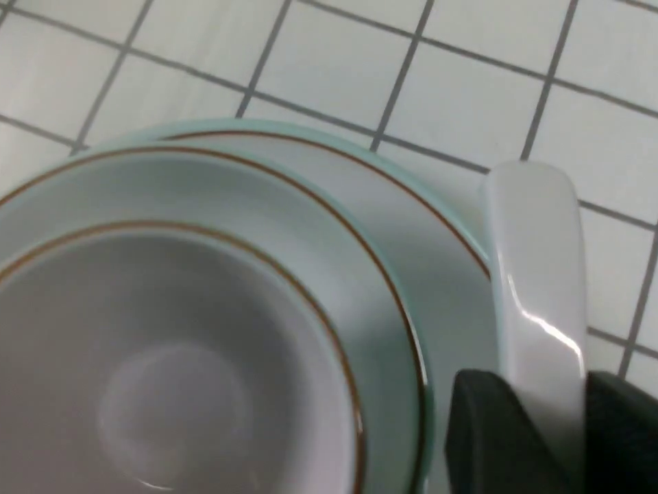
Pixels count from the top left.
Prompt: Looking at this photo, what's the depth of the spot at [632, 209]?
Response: 20.5 cm

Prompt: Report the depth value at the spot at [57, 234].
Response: 18.1 cm

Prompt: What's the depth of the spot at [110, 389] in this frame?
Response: 17.5 cm

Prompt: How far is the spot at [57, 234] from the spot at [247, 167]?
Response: 5.9 cm

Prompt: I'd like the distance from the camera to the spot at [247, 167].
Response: 18.4 cm

